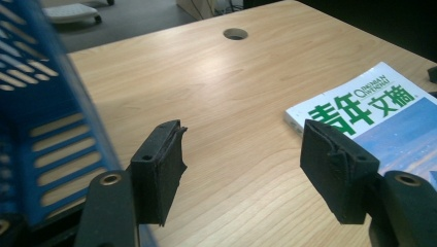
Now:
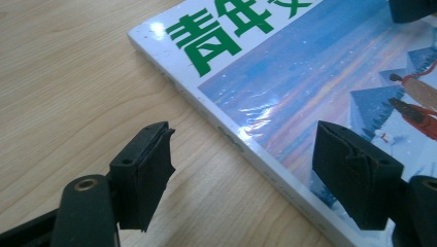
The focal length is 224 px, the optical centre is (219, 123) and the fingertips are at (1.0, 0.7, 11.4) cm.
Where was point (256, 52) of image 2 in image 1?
[365, 135]
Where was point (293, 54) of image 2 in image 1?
[388, 140]
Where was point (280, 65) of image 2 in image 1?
[381, 146]
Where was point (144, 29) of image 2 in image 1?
[295, 110]
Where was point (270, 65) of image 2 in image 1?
[375, 145]
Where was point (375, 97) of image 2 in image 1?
out of view
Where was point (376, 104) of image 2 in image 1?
out of view
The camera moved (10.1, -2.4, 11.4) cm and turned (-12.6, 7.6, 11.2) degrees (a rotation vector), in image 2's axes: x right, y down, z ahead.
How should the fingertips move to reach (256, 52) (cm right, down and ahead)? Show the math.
Match in image 1: (365, 135)
Lens distortion: small
With the camera's turn undone = (365, 135) rotated by (12.6, -7.6, -11.2) degrees = (324, 62)
Shift in x = 324 - 256 = 68 px
Pixels from centre = 324 - 219 = 105 px
Depth = (focal length × move right - pixels from centre × move ahead) / shift = (224 × 10.1 - 105 × 11.4) / 68 = (2262.4 - 1197) / 68 = 1065.4 / 68 = 15.7 cm
Right of the camera = (x - centre x) × depth / focal length = (256 - 219) × 15.7 / 224 = 2.6 cm
Down from the camera = (y - centre y) × depth / focal length = (52 - 123) × 15.7 / 224 = -5.0 cm
From the fingertips = (right, down, depth) - fingertips = (2.6, -5.0, 15.7) - (1.0, 0.7, 11.4) = (1.6, -5.7, 4.3) cm
Between the fingers? no
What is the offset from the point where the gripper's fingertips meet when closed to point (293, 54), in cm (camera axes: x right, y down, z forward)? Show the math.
Match in image 1: (388, 140)
Lens distortion: too large to triangulate
Estimated depth ≈ 15.3 cm
Right of the camera = (x - centre x) × depth / focal length = (293 - 219) × 15.3 / 224 = 5.1 cm
Down from the camera = (y - centre y) × depth / focal length = (54 - 123) × 15.3 / 224 = -4.7 cm
From the fingertips = (right, down, depth) - fingertips = (5.1, -4.7, 15.3) - (1.0, 0.7, 11.4) = (4.1, -5.4, 3.9) cm
Between the fingers? no
